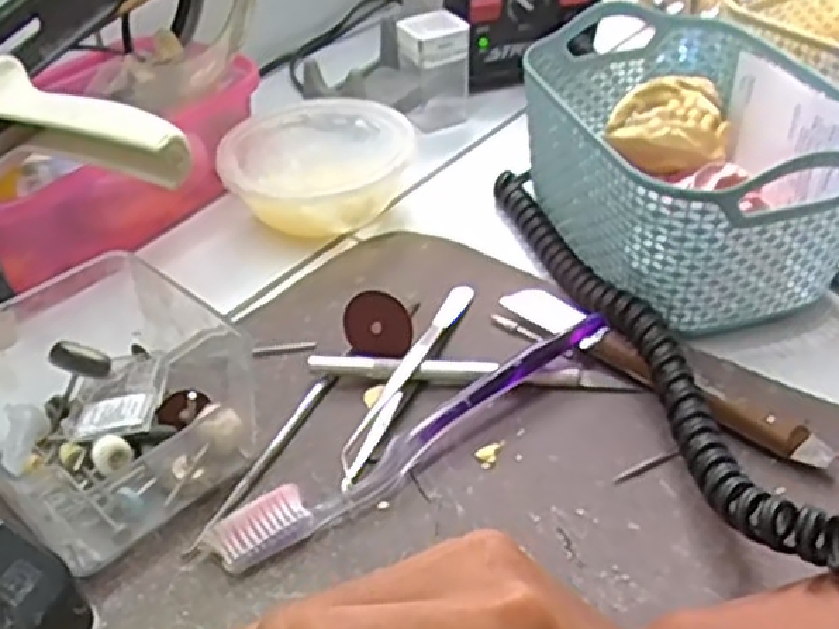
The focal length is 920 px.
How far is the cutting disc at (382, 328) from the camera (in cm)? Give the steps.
Edge pixels: (342, 324), (413, 324)
Real span across the line of sight ≈ 3.1 cm
Span in pixels = 413 - 342 = 71 px
Depth = focal length * real span / span in pixels = 920 * 3.1 / 71 = 40.2 cm
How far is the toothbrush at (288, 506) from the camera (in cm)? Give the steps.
Edge pixels: (207, 549), (606, 326)
Real span across the line of sight ≈ 18.0 cm
Span in pixels = sqrt((606 - 207)^2 + (549 - 326)^2) = 457 px
Depth = focal length * real span / span in pixels = 920 * 18.0 / 457 = 36.2 cm
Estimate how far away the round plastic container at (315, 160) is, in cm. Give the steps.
Edge pixels: (215, 155), (416, 155)
Real span across the line of sight ≈ 10.9 cm
Span in pixels = 416 - 215 = 201 px
Depth = focal length * real span / span in pixels = 920 * 10.9 / 201 = 49.9 cm
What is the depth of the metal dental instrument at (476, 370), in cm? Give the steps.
Edge pixels: (310, 370), (623, 379)
Real span across the line of sight ≈ 13.4 cm
Span in pixels = sqrt((623 - 310)^2 + (379 - 370)^2) = 313 px
Depth = focal length * real span / span in pixels = 920 * 13.4 / 313 = 39.4 cm
